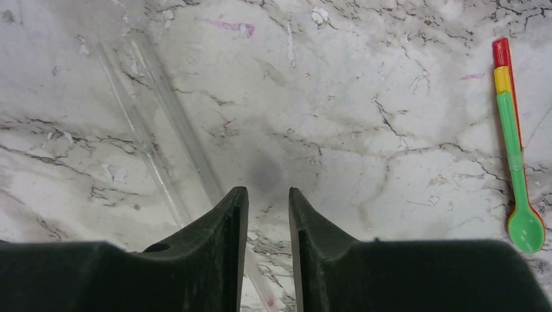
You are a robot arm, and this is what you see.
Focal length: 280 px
Lining my fingers up with the green-tipped stick seen at 517,156 takes a sideways move of 13.7 centimetres right.
Moving straight along its axis, the tool tip reaches the level of the green-tipped stick seen at 517,156 after 1.7 centimetres.
